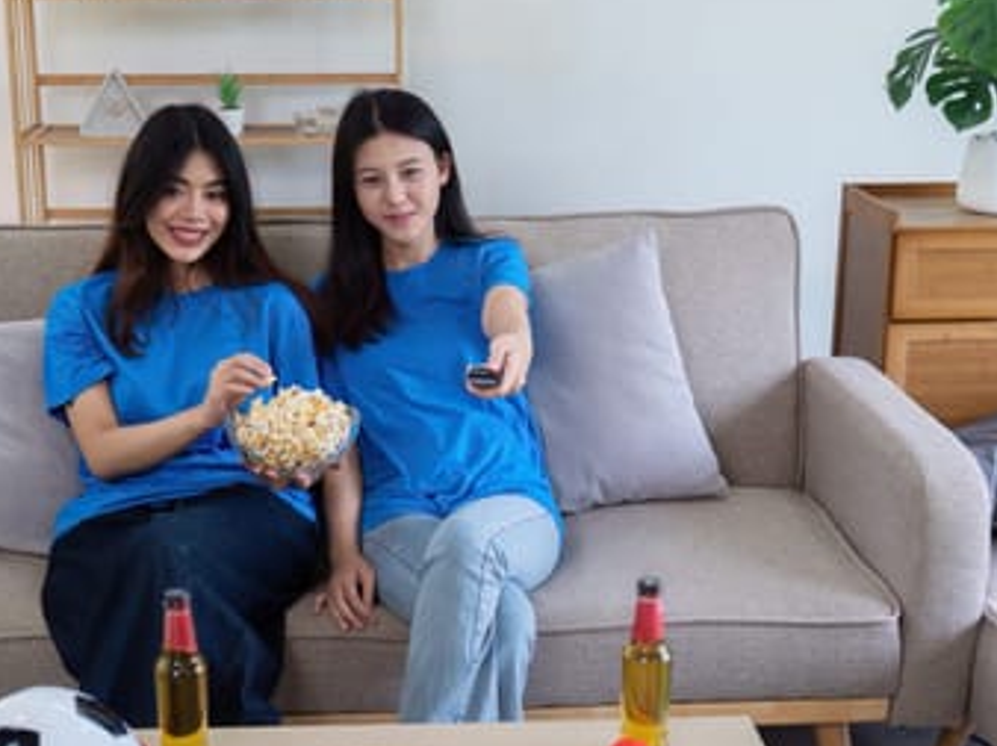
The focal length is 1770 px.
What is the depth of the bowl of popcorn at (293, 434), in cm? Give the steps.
Edges: (230, 429), (357, 429)
Real span ≈ 15.7 cm
Span in pixels = 357 - 230 = 127 px
Depth = focal length × real span / span in pixels = 1770 × 15.7 / 127 = 218.8 cm
